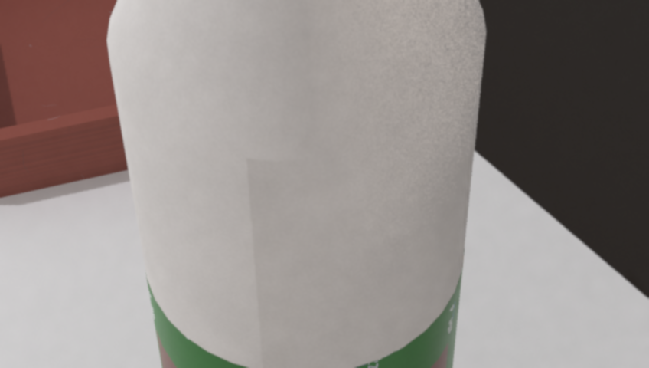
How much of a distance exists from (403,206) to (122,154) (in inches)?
12.31

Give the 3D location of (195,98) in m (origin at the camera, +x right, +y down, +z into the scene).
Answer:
(-0.027, -0.018, 0.279)

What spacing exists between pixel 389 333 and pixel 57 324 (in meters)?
0.24

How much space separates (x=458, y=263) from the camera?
34.6 centimetres

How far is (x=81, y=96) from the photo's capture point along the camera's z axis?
0.63 meters

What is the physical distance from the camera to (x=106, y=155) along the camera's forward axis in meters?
0.59

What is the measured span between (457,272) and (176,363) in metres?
0.08

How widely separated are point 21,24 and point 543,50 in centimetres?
42.4

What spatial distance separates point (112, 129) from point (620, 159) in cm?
47.0

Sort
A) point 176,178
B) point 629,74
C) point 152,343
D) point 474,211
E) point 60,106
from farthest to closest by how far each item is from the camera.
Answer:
1. point 629,74
2. point 60,106
3. point 474,211
4. point 152,343
5. point 176,178

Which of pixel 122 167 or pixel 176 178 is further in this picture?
pixel 122 167

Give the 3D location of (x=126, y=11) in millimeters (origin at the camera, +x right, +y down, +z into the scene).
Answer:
(-44, -39, 296)

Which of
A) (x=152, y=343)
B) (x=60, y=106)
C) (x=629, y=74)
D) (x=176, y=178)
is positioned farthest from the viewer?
(x=629, y=74)

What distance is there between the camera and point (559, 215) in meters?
1.04

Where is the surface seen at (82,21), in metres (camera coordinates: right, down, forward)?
(-0.122, -0.082, 0.667)

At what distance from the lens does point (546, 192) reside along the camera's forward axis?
1036mm

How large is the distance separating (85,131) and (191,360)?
0.810 feet

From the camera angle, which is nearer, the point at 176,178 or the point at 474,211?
the point at 176,178

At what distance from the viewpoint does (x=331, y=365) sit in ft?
1.09

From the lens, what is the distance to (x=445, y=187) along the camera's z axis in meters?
0.31

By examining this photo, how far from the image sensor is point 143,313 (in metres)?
0.54

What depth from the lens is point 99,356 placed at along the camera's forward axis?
529 mm
